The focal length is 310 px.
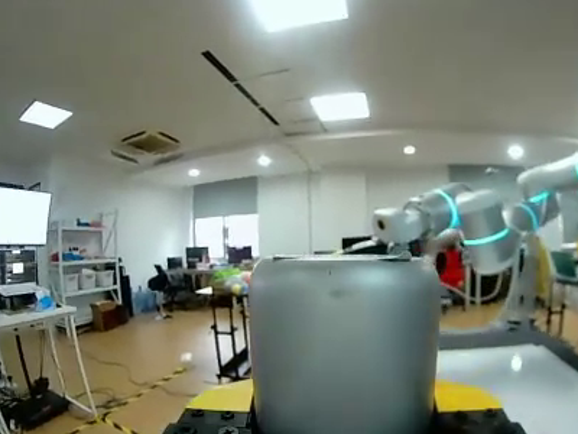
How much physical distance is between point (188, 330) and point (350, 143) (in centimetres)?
343.0

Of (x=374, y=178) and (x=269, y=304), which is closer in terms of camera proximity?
(x=269, y=304)

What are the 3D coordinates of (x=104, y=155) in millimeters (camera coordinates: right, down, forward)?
(-2938, -1018, 4139)

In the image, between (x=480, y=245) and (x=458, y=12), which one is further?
(x=458, y=12)

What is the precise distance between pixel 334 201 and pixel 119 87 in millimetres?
3670

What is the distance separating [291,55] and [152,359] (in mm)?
3073

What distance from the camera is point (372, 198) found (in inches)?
189.81

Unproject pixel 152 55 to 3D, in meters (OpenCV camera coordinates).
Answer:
(-1.173, -1.321, 2.088)

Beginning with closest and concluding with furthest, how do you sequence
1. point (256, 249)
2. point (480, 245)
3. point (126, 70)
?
point (480, 245), point (126, 70), point (256, 249)

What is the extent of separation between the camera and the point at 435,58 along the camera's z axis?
2.218 meters

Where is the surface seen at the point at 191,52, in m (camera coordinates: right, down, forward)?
(-0.850, -1.336, 2.167)

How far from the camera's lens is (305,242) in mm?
5069

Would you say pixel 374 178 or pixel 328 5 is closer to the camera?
pixel 328 5

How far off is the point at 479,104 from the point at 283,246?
369.4 cm

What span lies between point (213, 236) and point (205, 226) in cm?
26.0

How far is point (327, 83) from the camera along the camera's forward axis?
9.350 feet

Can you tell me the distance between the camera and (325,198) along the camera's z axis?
5056mm

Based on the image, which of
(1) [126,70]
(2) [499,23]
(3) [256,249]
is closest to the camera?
(2) [499,23]

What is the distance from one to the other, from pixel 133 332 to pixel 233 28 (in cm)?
370.3

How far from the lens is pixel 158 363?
8.221ft

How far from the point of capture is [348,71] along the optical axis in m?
2.605

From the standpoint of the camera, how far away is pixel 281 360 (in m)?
0.068

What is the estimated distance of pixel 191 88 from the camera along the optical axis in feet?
9.084
